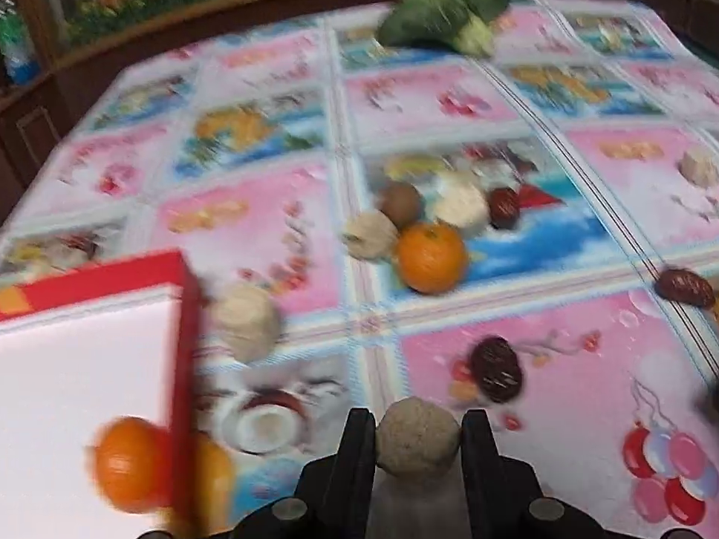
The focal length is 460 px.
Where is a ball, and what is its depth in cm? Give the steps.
Location: (420, 446)
Edges: (415, 478), (419, 398)
Span in the image = sqrt((419 - 415)^2 + (478 - 398)^2) = 80 px
Actual span: about 2.2 cm
Depth = focal length * actual span / span in the image = 460 * 2.2 / 80 = 12.7 cm
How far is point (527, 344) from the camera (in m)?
0.188
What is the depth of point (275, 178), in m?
0.280
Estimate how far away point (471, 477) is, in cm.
9.5
